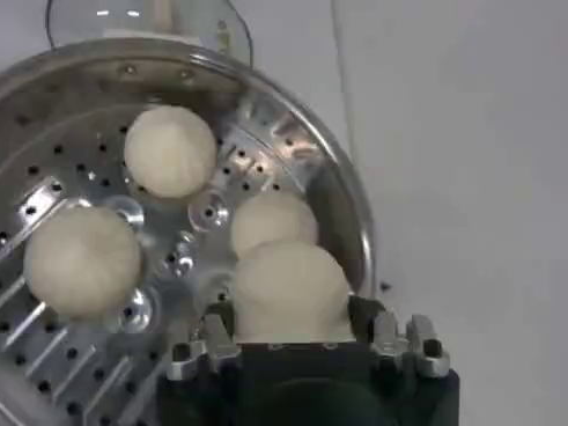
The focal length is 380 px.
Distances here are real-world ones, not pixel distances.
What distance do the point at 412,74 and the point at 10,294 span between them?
0.648 meters

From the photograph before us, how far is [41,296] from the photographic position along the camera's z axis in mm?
239

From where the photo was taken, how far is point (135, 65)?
0.929ft

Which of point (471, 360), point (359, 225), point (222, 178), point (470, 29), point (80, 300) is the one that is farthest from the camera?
point (470, 29)

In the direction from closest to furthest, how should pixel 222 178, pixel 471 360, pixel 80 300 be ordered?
pixel 80 300
pixel 222 178
pixel 471 360

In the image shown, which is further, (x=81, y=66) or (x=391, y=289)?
(x=391, y=289)

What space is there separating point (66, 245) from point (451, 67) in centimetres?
69.4

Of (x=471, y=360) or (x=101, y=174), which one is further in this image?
(x=471, y=360)

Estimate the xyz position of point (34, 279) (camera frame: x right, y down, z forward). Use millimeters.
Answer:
(-161, 43, 236)

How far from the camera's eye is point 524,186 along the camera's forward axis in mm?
664

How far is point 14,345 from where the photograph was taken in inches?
9.46

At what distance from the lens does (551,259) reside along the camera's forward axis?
631 millimetres

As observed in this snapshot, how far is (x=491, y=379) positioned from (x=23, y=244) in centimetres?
57.0

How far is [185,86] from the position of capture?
315 millimetres

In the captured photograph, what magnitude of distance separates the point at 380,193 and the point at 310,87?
20.8 centimetres

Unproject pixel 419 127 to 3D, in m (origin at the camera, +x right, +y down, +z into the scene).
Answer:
(0.223, -0.140, 0.628)

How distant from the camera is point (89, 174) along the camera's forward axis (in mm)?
298

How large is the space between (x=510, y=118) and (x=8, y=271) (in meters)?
0.790

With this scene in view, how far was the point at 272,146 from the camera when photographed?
346mm

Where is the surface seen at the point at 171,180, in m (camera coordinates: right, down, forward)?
(-0.087, -0.026, 0.292)

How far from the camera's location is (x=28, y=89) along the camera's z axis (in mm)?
243

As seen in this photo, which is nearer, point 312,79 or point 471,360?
point 471,360

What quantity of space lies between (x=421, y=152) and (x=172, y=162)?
1.485 ft
